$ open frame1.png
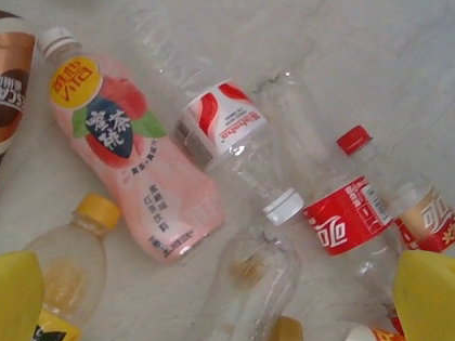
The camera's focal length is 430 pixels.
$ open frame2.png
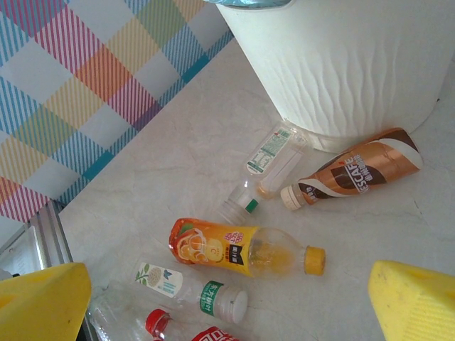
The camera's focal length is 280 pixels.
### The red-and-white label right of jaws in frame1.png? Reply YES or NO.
YES

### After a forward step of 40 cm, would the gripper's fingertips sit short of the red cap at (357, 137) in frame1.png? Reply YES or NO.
NO

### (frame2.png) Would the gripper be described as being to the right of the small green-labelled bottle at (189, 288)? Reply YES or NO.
YES

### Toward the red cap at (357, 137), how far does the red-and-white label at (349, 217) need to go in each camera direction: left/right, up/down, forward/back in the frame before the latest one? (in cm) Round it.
right: 3 cm / up: 6 cm / forward: 6 cm

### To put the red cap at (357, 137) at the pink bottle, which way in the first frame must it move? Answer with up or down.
down

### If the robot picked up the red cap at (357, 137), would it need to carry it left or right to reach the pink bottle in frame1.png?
left

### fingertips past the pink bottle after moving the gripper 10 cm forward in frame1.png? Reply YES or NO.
NO

